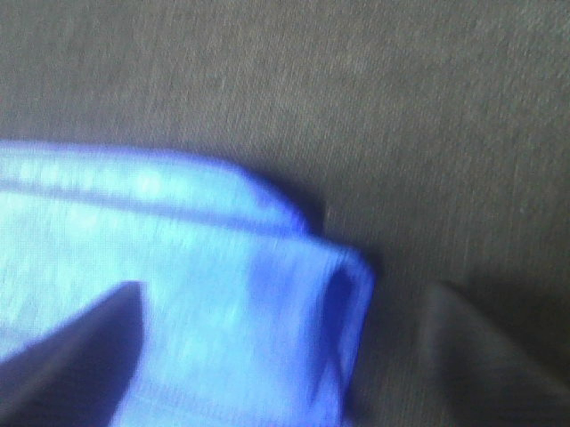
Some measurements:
Give the depth of the spot at x=270, y=101 relative to the camera. [meters] Format: JSON
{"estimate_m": 0.178}
Compare the depth of the spot at x=434, y=156 and the spot at x=205, y=149; which is closer to the camera? Format: JSON
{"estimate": "spot at x=434, y=156"}
Work out how far the spot at x=434, y=156 is from the spot at x=115, y=127. [meters] Format: JSON
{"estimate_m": 0.139}
The spot at x=234, y=382 or the spot at x=262, y=81, farther from camera? Format: JSON
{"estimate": "spot at x=262, y=81"}
If you stretched a string from the spot at x=270, y=101 straight to the spot at x=205, y=149, how long would it be, in meters? Format: JSON
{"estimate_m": 0.034}
